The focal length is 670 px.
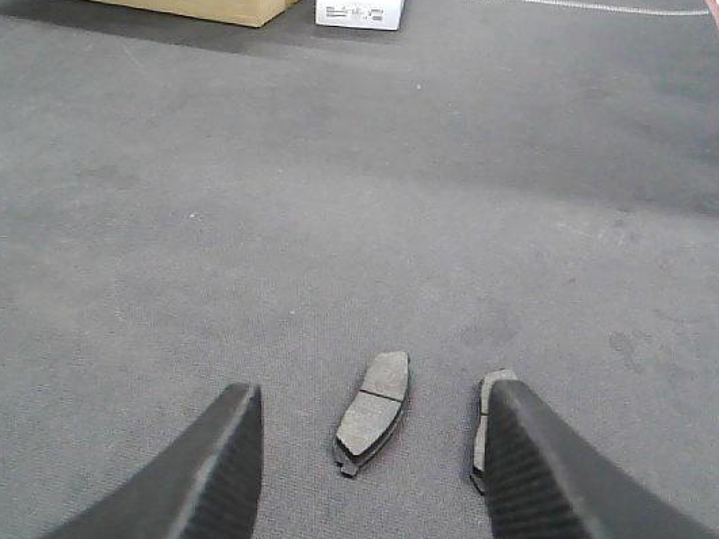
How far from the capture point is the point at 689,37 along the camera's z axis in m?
1.14

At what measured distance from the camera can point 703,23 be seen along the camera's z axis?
3.936 ft

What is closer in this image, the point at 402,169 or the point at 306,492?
the point at 306,492

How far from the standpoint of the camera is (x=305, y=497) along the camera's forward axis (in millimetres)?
435

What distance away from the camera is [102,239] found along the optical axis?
645 millimetres

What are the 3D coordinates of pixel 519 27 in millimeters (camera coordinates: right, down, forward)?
(277, -420, 1162)

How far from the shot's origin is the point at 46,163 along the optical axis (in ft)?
2.47

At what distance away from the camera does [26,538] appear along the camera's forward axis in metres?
0.41

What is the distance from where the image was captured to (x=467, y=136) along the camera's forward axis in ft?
2.74

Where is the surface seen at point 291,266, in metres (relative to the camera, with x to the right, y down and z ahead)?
(-0.063, -0.003, 0.621)

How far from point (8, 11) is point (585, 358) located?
1103 mm

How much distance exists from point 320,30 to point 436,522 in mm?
899

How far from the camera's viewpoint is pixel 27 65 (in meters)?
0.97

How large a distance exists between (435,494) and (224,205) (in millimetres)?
386

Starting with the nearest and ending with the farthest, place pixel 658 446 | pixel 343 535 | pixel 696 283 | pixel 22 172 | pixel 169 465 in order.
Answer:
pixel 169 465 → pixel 343 535 → pixel 658 446 → pixel 696 283 → pixel 22 172

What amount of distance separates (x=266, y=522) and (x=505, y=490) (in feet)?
1.13

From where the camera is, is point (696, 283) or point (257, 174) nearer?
point (696, 283)

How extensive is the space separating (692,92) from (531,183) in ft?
1.26

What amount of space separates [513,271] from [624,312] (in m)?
0.10

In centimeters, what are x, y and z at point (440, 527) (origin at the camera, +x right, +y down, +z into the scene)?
(5.1, 16.1, 42.1)

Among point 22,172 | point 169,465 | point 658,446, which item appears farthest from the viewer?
point 22,172

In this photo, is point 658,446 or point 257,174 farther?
point 257,174

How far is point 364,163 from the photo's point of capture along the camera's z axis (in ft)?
2.54
